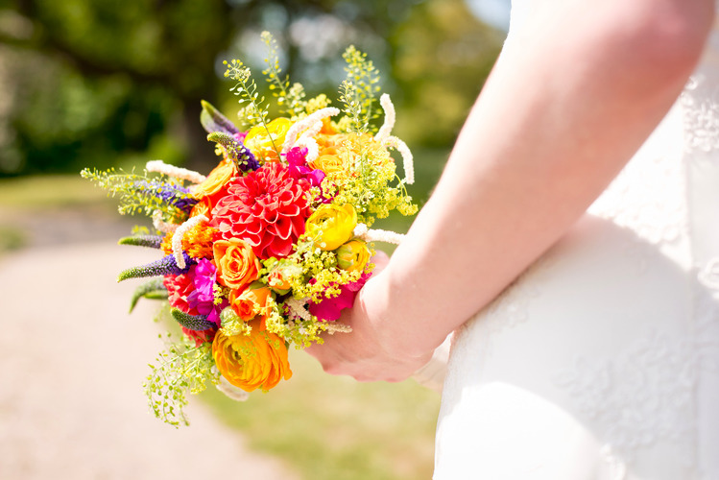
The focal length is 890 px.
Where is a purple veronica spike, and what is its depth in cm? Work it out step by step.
Location: (157, 268)
Endpoints: (117, 276), (195, 261)
Size in pixels = √((195 − 117)² + (276 − 261)²) = 79 px
Real size ≈ 5.9 cm
Distance = focal length × real size ÷ size in pixels = 890 × 5.9 ÷ 79 = 66.5 cm
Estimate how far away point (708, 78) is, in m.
0.539
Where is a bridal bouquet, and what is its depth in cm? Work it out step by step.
Location: (263, 228)
Endpoints: (156, 416), (364, 56)
Size in pixels = √((364 − 156)² + (416 − 56)²) = 416 px
Real size ≈ 30.8 cm
Distance = focal length × real size ÷ size in pixels = 890 × 30.8 ÷ 416 = 65.9 cm
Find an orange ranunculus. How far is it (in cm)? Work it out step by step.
Location: (251, 358)
Endpoints: (212, 348), (291, 371)
Size in pixels = √((291 − 212)² + (371 − 348)²) = 82 px
Real size ≈ 6.1 cm
Distance = focal length × real size ÷ size in pixels = 890 × 6.1 ÷ 82 = 66.2 cm
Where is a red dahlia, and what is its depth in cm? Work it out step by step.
Location: (264, 210)
Endpoints: (215, 228), (308, 195)
Size in pixels = √((308 − 215)² + (228 − 195)²) = 99 px
Real size ≈ 7.1 cm
Distance = focal length × real size ÷ size in pixels = 890 × 7.1 ÷ 99 = 63.8 cm
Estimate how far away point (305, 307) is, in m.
0.663
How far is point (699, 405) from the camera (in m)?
0.507
